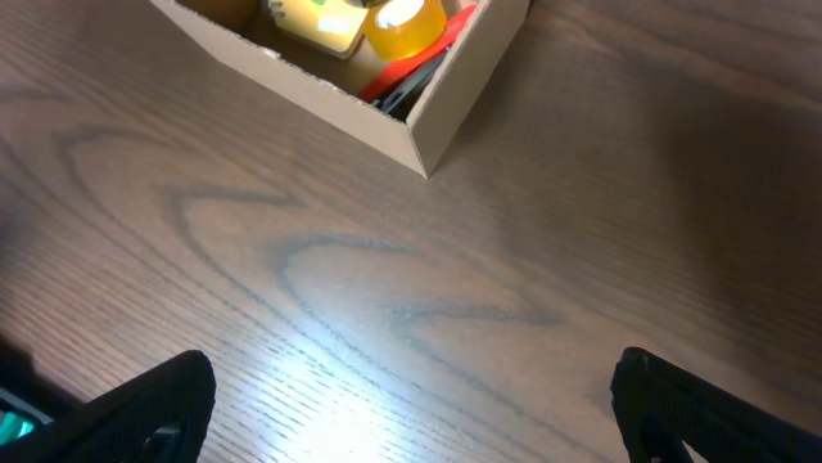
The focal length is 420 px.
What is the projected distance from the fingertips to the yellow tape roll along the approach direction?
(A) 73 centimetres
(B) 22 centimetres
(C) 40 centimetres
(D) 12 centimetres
(B)

